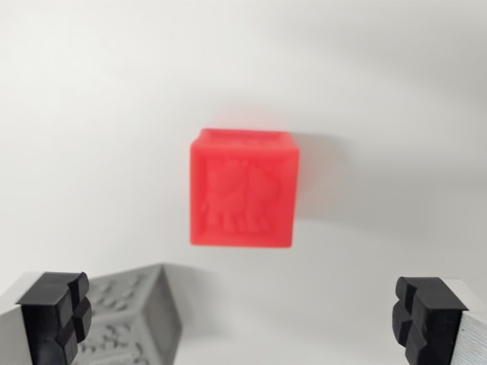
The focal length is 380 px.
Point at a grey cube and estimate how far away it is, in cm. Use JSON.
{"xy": [135, 326], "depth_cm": 21.6}
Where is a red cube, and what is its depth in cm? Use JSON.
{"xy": [244, 170], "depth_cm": 19.0}
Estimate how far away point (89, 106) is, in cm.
23.3
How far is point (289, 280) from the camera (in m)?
0.266
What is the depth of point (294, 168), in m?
0.191
